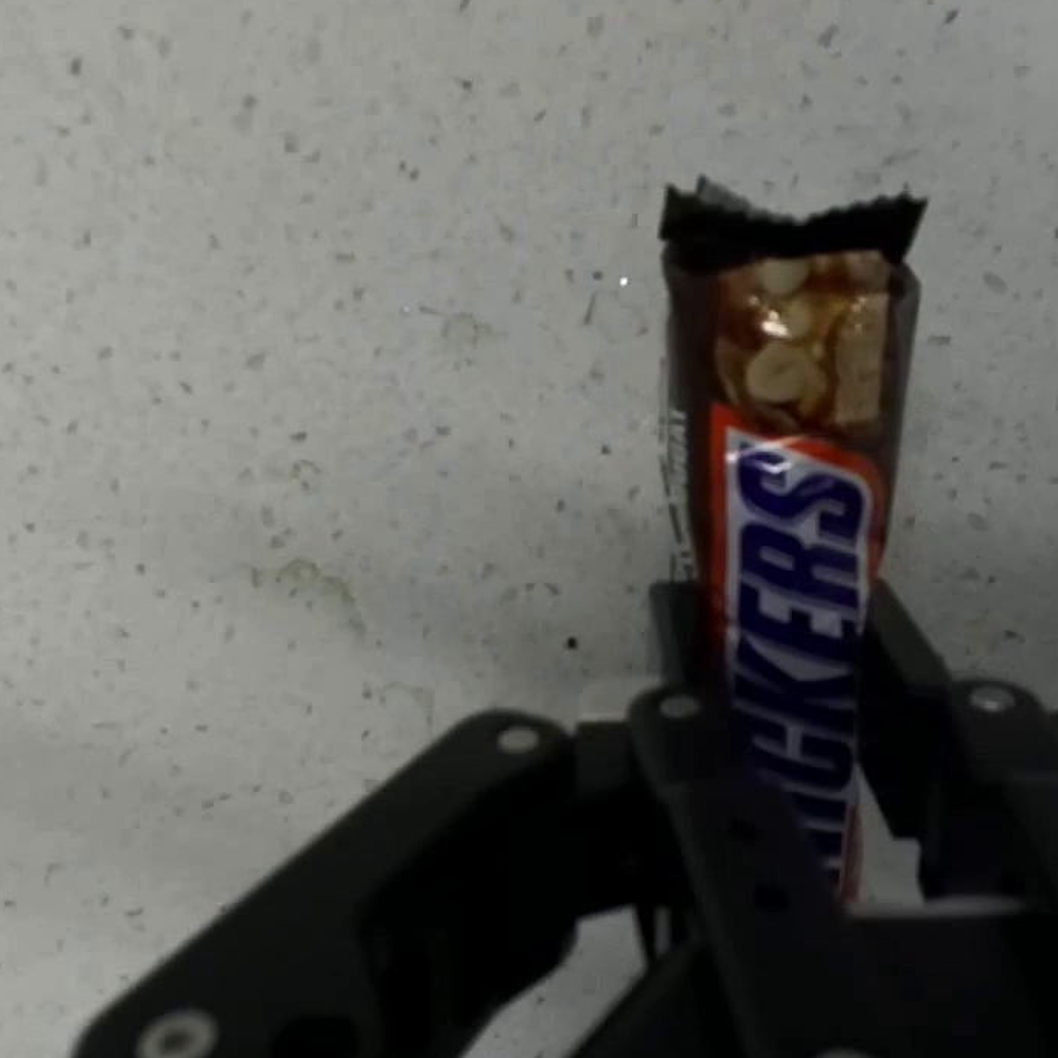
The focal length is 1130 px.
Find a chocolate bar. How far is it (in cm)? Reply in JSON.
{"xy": [794, 289], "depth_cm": 14.1}
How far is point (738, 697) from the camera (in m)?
0.162
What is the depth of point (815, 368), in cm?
14.3
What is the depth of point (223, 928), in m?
0.095
